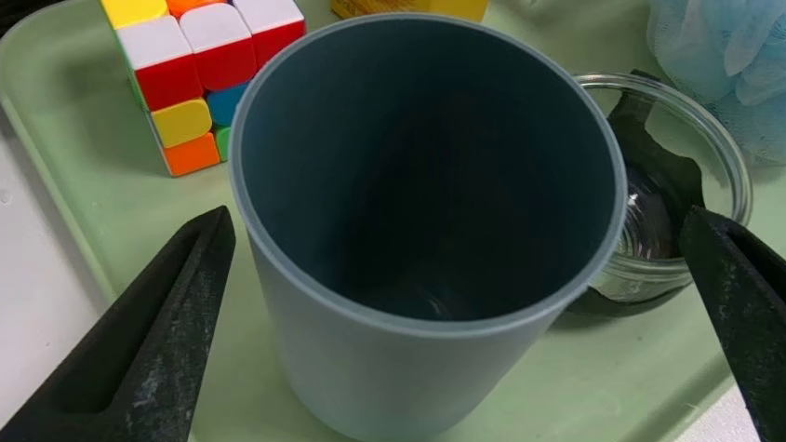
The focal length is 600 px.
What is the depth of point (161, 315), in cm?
8.8
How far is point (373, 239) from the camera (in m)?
0.18
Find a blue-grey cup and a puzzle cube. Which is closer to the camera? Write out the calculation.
Blue-grey cup: at (428, 165), depth ~ 15.8 cm
Puzzle cube: at (200, 9), depth ~ 18.8 cm
Depths: 15.8 < 18.8
Answer: blue-grey cup
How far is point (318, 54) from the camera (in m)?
0.12
